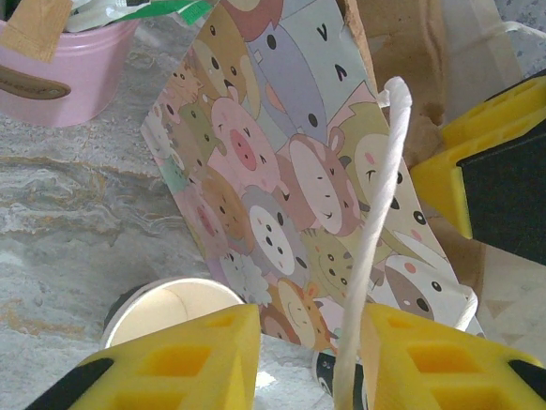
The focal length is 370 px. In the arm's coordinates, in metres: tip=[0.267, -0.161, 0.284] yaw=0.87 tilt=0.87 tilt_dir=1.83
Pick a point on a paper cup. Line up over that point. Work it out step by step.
Paper cup: pixel (161, 304)
Where the gripper would land: (135, 287)
Gap right in the picture ≈ 0.019 m
Gap up in the picture ≈ -0.014 m
Picture right, in the arm's axes = (cos(yaw), sin(yaw)) = (cos(0.87), sin(0.87)) = (0.645, 0.764)
Picture up, in the arm's axes = (-sin(yaw), cos(yaw)) = (-0.764, 0.645)
Move = gap right × picture right + gap up × picture up = 0.019 × (0.645, 0.764) + (-0.014) × (-0.764, 0.645) = (0.023, 0.005) m
New position = tip + move = (0.267, -0.161) + (0.023, 0.005) = (0.290, -0.156) m
Distance to move = √(0.023² + 0.005²) = 0.024 m
Lined up to begin with (within 0.02 m)? 0.024 ≥ 0.02, so no
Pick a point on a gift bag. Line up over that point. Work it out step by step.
Gift bag: pixel (265, 129)
Where the gripper would land: (135, 287)
Gap right in the picture ≈ 0.026 m
Gap up in the picture ≈ 0.084 m
Picture right, in the arm's axes = (cos(yaw), sin(yaw)) = (cos(0.87), sin(0.87)) = (0.645, 0.764)
Picture up, in the arm's axes = (-sin(yaw), cos(yaw)) = (-0.764, 0.645)
Move = gap right × picture right + gap up × picture up = 0.026 × (0.645, 0.764) + 0.084 × (-0.764, 0.645) = (-0.047, 0.074) m
New position = tip + move = (0.267, -0.161) + (-0.047, 0.074) = (0.220, -0.087) m
Distance to move = √((-0.047)² + 0.074²) = 0.088 m
Lined up to begin with (within 0.02 m)? 0.088 ≥ 0.02, so no
